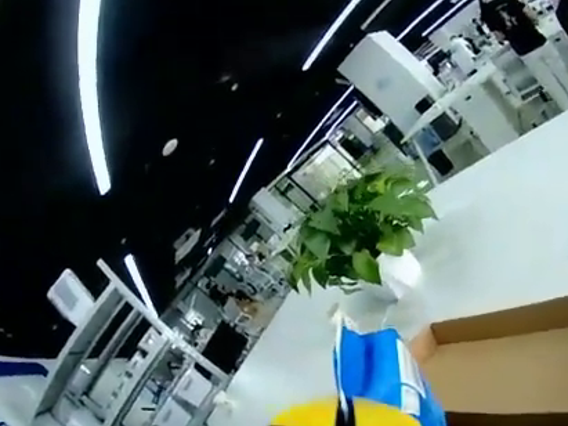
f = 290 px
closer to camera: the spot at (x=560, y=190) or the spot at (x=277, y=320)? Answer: spot at (x=560, y=190)
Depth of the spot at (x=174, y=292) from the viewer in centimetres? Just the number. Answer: 633.4
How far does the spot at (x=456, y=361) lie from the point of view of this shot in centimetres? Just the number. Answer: 29.7
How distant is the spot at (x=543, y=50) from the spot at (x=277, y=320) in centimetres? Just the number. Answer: 290.0
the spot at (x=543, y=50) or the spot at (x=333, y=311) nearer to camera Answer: spot at (x=333, y=311)
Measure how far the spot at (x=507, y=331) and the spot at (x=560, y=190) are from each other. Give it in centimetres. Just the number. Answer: 34.7
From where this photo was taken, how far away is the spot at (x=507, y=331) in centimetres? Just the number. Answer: 27.3
